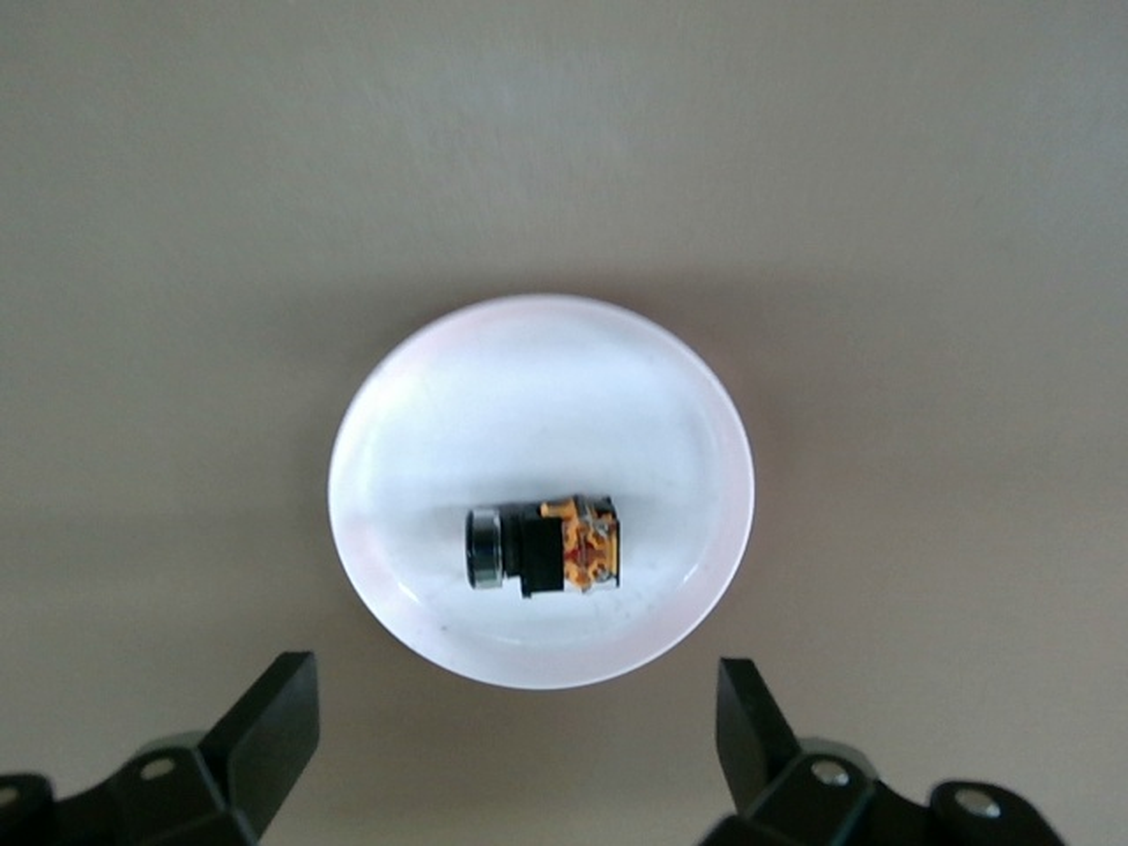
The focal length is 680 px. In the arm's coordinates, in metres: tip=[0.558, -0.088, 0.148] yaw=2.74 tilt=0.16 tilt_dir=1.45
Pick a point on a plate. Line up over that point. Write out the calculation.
Plate: pixel (529, 397)
Where the gripper would land: (526, 467)
Gap right in the picture ≈ 0.003 m
Gap up in the picture ≈ 0.033 m
Picture right, in the arm's axes = (cos(yaw), sin(yaw)) = (cos(2.74), sin(2.74)) = (-0.920, 0.391)
Picture up, in the arm's axes = (-sin(yaw), cos(yaw)) = (-0.391, -0.920)
Move = gap right × picture right + gap up × picture up = 0.003 × (-0.920, 0.391) + 0.033 × (-0.391, -0.920) = (-0.016, -0.029) m
Goal = tip + move = (0.558, -0.088) + (-0.016, -0.029) = (0.542, -0.117) m
Distance to move = √((-0.016)² + (-0.029)²) = 0.033 m
Already lined up (within 0.02 m)? 0.033 ≥ 0.02, so no
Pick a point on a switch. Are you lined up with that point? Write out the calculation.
Switch: pixel (547, 547)
Where the gripper would land: (526, 467)
Gap right in the picture ≈ 0.009 m
Gap up in the picture ≈ -0.027 m
Picture right, in the arm's axes = (cos(yaw), sin(yaw)) = (cos(2.74), sin(2.74)) = (-0.920, 0.391)
Picture up, in the arm's axes = (-sin(yaw), cos(yaw)) = (-0.391, -0.920)
Move = gap right × picture right + gap up × picture up = 0.009 × (-0.920, 0.391) + (-0.027) × (-0.391, -0.920) = (0.002, 0.028) m
Goal = tip + move = (0.558, -0.088) + (0.002, 0.028) = (0.560, -0.060) m
Distance to move = √(0.002² + 0.028²) = 0.028 m
Lined up (within 0.02 m)? 0.028 ≥ 0.02, so no
